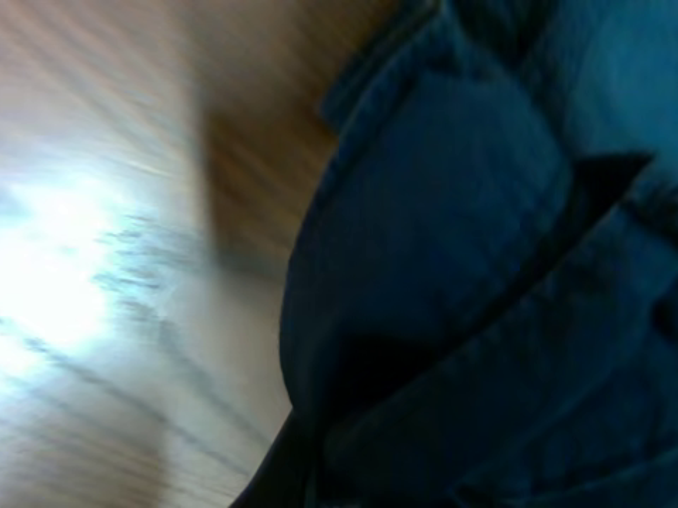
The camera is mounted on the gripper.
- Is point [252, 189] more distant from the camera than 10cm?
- yes
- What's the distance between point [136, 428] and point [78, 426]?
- 1.9cm
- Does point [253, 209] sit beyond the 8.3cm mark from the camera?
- yes
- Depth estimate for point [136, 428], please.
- 16.8cm
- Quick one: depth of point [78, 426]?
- 16.2cm
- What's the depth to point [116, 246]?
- 14.8cm
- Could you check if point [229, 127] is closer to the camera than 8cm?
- no
